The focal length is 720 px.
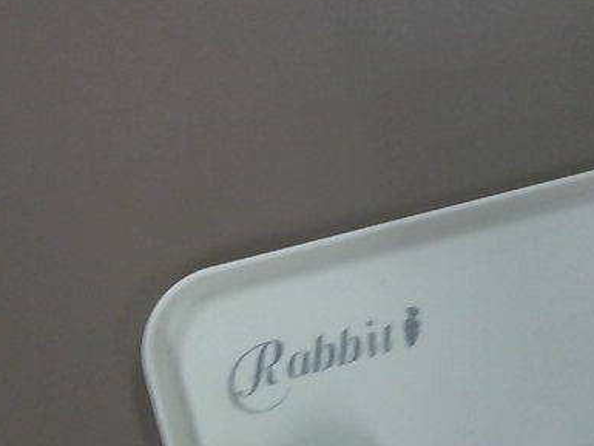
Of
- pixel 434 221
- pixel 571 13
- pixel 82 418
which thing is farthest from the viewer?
pixel 571 13

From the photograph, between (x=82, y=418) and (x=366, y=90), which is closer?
(x=82, y=418)

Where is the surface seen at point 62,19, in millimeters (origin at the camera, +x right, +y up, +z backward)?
(-104, 90, -320)

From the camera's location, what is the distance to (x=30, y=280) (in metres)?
0.298

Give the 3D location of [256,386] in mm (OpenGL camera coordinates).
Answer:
(-17, -68, -296)

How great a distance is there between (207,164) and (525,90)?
0.151 metres

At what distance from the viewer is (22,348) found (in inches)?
11.50

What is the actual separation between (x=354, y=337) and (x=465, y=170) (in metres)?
0.091

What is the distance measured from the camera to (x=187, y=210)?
309mm

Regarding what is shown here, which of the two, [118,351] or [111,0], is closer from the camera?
[118,351]

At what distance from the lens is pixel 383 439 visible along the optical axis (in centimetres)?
29.6

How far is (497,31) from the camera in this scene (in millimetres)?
338

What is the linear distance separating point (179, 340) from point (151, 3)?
0.495 feet

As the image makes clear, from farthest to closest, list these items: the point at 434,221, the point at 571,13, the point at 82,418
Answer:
the point at 571,13
the point at 434,221
the point at 82,418

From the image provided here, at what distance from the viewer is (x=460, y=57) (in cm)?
33.4

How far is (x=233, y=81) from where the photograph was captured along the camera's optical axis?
1.056 feet

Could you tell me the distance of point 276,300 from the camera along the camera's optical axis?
0.996ft

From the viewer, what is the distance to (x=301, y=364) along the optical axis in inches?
11.79

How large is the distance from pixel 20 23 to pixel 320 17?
13.3cm

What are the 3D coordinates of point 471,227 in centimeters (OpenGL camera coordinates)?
(7.7, -0.2, -31.6)

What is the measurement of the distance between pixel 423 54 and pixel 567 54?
69mm
